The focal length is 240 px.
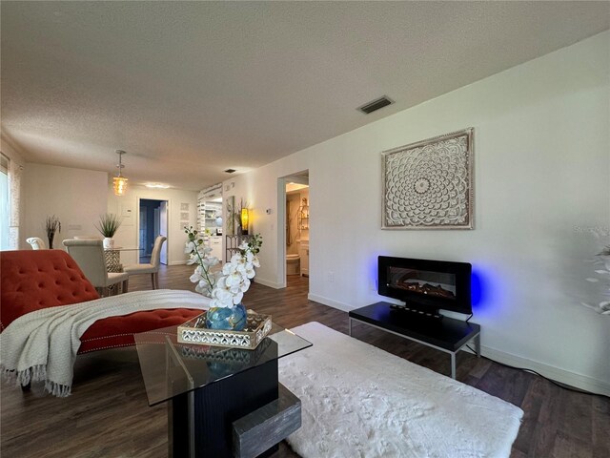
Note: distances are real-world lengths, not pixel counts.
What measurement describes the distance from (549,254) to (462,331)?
892 mm

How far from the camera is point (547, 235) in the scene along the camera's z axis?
191cm

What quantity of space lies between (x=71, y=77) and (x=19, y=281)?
1.78m

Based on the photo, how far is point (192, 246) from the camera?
1.33 m

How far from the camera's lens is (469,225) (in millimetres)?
2287

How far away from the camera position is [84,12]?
1.53m

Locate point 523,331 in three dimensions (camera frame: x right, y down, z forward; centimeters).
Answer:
(179, 84, 200)

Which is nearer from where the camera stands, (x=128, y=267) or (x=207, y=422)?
(x=207, y=422)

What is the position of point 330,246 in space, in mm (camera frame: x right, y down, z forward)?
(385, 269, 3725)

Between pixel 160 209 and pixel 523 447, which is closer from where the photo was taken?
pixel 523 447

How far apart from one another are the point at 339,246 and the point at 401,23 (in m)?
2.54

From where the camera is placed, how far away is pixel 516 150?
2061 mm

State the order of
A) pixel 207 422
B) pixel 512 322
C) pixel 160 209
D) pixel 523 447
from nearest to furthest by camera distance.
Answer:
pixel 207 422
pixel 523 447
pixel 512 322
pixel 160 209

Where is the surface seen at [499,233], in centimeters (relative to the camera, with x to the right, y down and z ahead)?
(171, 4, 214)

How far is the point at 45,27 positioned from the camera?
1.63m

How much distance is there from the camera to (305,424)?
1.40 m

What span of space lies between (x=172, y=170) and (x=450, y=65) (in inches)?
217

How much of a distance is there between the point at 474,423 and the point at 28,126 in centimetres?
551

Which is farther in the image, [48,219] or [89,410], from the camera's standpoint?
[48,219]

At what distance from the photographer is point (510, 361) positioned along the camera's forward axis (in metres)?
2.05

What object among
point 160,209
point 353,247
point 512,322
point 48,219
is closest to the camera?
point 512,322

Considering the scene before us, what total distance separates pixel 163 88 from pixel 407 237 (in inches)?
116

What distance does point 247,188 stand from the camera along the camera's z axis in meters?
5.71
